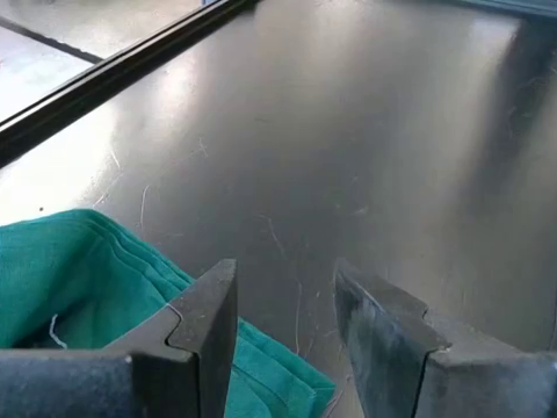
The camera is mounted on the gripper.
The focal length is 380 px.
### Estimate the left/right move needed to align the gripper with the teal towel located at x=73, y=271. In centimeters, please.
Left by 11.7cm.

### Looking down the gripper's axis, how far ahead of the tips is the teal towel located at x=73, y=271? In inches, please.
Approx. 3.8in.

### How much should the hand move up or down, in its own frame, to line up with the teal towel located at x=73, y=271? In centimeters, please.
Down by 5.1cm.

